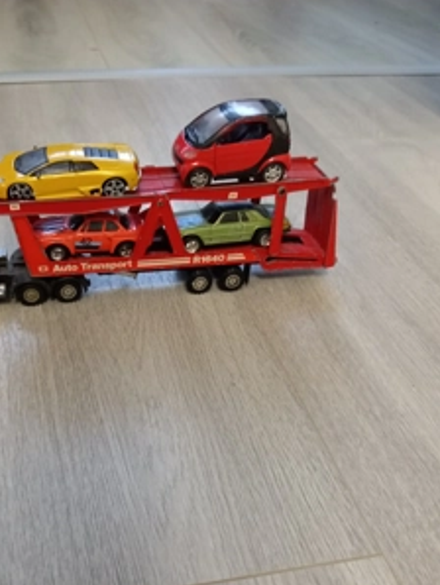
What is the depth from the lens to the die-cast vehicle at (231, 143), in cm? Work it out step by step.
Edge pixels: (172, 144), (290, 144)
Real size across the line of sight ≈ 8.2 cm
Size in the image = 290 - 172 = 118 px
Focal length ≈ 610 px
Distance = focal length * real size / size in the image = 610 * 8.2 / 118 = 42.4 cm
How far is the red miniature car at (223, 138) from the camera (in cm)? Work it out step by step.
Edge pixels: (172, 144), (290, 144)
Real size across the line of sight ≈ 8.2 cm
Size in the image = 290 - 172 = 118 px
Distance = focal length * real size / size in the image = 610 * 8.2 / 118 = 42.4 cm
